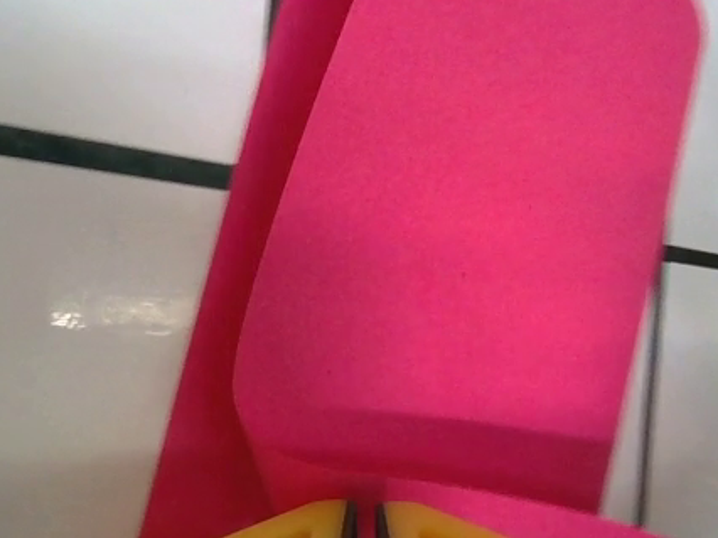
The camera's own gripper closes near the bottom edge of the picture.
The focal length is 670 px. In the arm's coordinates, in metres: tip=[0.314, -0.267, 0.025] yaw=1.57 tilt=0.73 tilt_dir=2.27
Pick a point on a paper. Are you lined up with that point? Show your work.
Paper: at (462, 218)
Spot straight below the gripper: (312, 501)
Gap right in the image ≈ 0.028 m
Gap up in the image ≈ 0.046 m
Image right, in the arm's axes = (cos(yaw), sin(yaw)) = (cos(1.57), sin(1.57)) = (0.001, 1.000)
Image up, in the arm's axes = (-sin(yaw), cos(yaw)) = (-1.000, 0.001)
Move = gap right * image right + gap up * image up = 0.028 * (0.001, 1.000) + 0.046 * (-1.000, 0.001) = (-0.046, 0.028) m
Goal = tip + move = (0.314, -0.267) + (-0.046, 0.028) = (0.268, -0.239) m
Length of the move = sqrt((-0.046)^2 + 0.028^2) = 0.054 m
Lined up (within 0.02 m)? 0.054 >= 0.02, so no
